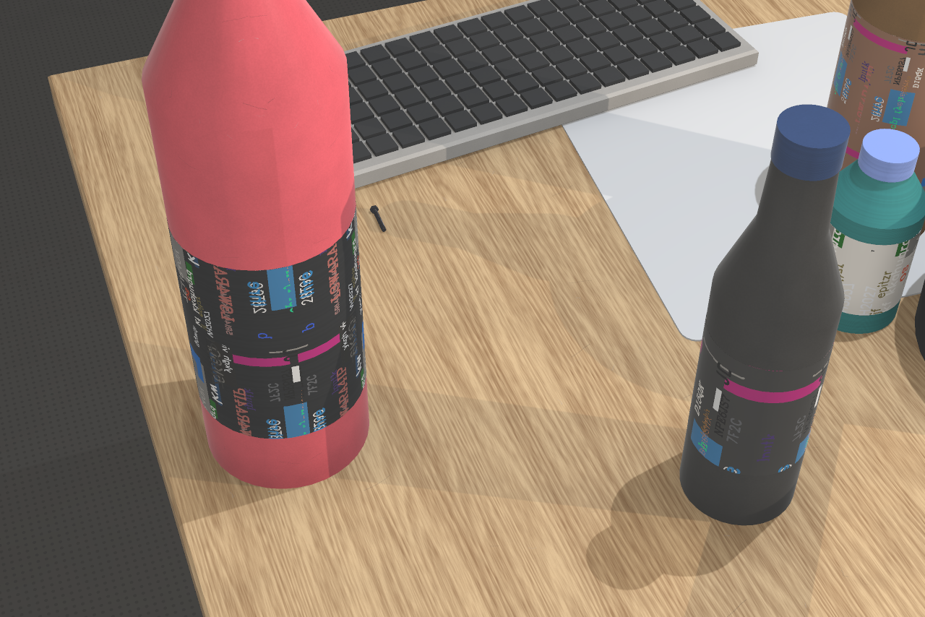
How far away from the viewer does pixel (668, 520) sit in metres? Just the number.
0.737
How far away from the viewer does pixel (647, 380) sit in metres? Just the number.
0.807
How far away from the viewer does the keyboard near (524, 75) sit in metres? Just the number.
0.985
How far away from the viewer does the bottle near (769, 331) sit in metres? Just the number.
0.639
How far away from the viewer does the bolt near (378, 217) sit in metres? Just the number.
0.900
How far away from the viewer does pixel (368, 315) sit in metres? Just the number.
0.843
Depth of pixel (272, 68) from the viewer in metres? Just the number.
0.585
Please tell me the depth of pixel (358, 144) as seen from the camera. In metres, please. Just the number.
0.929
